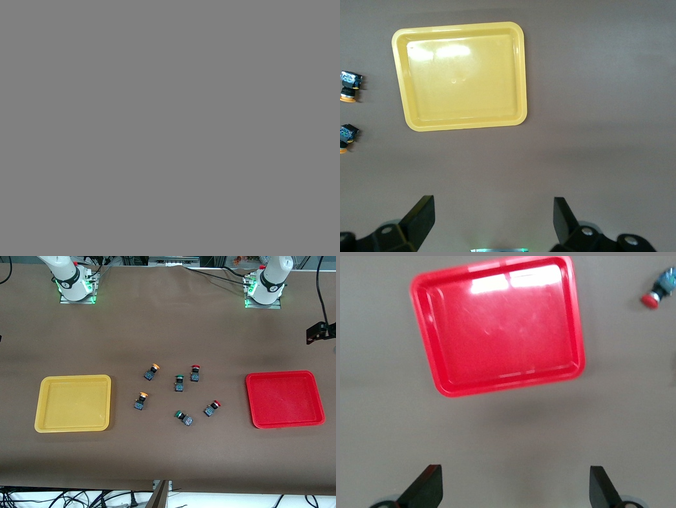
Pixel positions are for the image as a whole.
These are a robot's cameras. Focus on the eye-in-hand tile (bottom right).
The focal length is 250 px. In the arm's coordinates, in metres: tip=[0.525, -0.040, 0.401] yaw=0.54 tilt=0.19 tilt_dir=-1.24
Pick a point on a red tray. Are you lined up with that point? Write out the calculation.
Red tray: at (498, 322)
Going straight down, the gripper lands at: (534, 355)
Gap right in the picture ≈ -0.076 m
Gap up in the picture ≈ 0.072 m
Picture right, in the arm's axes = (cos(yaw), sin(yaw)) = (cos(0.54), sin(0.54)) = (0.858, 0.514)
Picture up, in the arm's axes = (-sin(yaw), cos(yaw)) = (-0.514, 0.858)
Move = gap right × picture right + gap up × picture up = -0.076 × (0.858, 0.514) + 0.072 × (-0.514, 0.858) = (-0.102, 0.023) m
New position = tip + move = (0.525, -0.040) + (-0.102, 0.023) = (0.423, -0.017) m
Distance to move = √((-0.102)² + 0.023²) = 0.105 m
Lined up (within 0.02 m)? 0.105 ≥ 0.02, so no
